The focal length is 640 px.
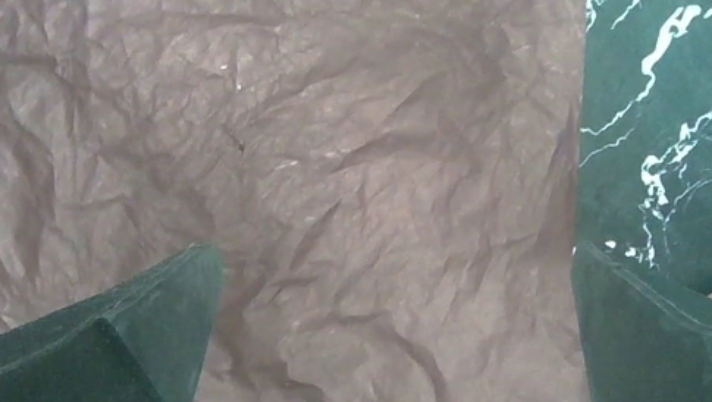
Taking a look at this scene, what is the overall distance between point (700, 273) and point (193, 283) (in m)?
0.352

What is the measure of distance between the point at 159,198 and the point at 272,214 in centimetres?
5.8

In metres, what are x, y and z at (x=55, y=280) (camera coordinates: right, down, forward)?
(-0.152, 0.040, 0.336)

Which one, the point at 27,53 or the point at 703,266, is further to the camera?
the point at 703,266

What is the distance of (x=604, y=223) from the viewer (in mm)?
370

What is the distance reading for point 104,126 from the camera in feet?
1.080

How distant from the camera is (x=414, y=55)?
1.125 ft

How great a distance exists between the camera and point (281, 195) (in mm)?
342

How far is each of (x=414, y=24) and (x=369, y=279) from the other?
0.463ft

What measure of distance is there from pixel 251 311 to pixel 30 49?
171 mm

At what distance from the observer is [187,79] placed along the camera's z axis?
13.02 inches

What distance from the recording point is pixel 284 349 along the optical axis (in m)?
0.344

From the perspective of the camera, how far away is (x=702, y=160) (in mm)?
372

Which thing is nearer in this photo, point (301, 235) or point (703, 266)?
point (301, 235)

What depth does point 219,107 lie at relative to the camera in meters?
0.334

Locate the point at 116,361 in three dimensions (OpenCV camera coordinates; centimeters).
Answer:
(-3.6, 2.4, 9.9)

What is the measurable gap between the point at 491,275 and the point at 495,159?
0.216ft

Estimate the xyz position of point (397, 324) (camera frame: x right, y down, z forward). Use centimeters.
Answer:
(2.3, 6.8, 35.1)

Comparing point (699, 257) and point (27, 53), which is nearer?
point (27, 53)

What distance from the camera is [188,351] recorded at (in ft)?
0.448

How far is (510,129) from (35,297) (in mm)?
265
